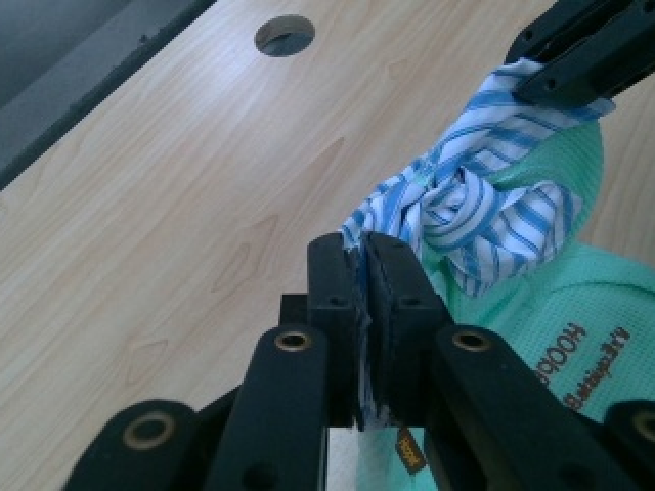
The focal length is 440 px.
Which one's further back, the knot located at (461, 205) or the cap located at (613, 338)?
(A) the cap
(B) the knot
A
From where this photo was taken, how far away is the point at (52, 160)?
(A) 31.5 cm
(B) 290.4 cm
(C) 138.5 cm
(D) 66.0 cm
A
Is the point at (578, 436) in front of the point at (365, 105), as seen from the camera?
(A) Yes
(B) No
A
Judging by depth only, is the point at (148, 164) nearer to the viewer than the point at (44, 420)?
(A) No
(B) Yes
A
Where along the depth axis is the point at (580, 179), counting from the camera?
(A) 3.8 cm
(B) 6.0 cm
(C) 9.5 cm
(D) 15.0 cm
D
